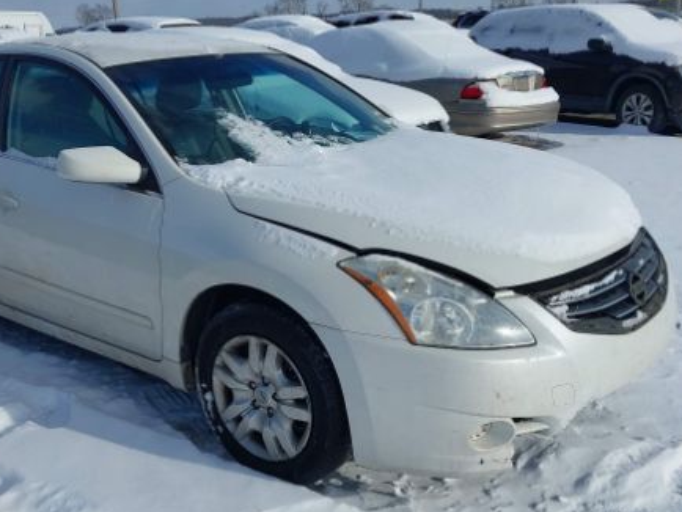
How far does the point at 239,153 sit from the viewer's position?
3516mm

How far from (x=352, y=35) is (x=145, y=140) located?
7559 millimetres

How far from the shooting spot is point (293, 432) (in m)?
3.06

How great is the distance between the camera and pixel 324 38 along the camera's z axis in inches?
423

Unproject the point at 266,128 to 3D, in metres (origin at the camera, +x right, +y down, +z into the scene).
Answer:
(-0.33, -0.56, 3.75)

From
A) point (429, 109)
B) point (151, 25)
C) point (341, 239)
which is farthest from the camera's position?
point (151, 25)

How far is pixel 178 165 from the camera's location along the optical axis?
3337 mm

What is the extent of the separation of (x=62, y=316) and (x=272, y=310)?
126 cm

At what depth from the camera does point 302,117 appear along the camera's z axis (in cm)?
400

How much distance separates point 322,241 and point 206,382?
76cm

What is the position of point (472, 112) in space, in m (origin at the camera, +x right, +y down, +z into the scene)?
(1.37, -1.50, 9.10)

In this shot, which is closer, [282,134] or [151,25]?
[282,134]

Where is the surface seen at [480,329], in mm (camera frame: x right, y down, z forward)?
(444, 234, 2776)

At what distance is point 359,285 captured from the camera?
2823mm

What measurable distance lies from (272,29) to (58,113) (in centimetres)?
1398

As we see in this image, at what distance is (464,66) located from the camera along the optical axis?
934 cm

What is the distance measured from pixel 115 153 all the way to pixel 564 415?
1.91 metres

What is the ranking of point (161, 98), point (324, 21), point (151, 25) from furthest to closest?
point (324, 21)
point (151, 25)
point (161, 98)

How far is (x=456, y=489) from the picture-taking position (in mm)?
3133

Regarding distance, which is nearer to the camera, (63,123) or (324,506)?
(324,506)

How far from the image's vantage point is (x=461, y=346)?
2.76m

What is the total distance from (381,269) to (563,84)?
29.7 feet

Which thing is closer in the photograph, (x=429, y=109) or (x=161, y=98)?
(x=161, y=98)
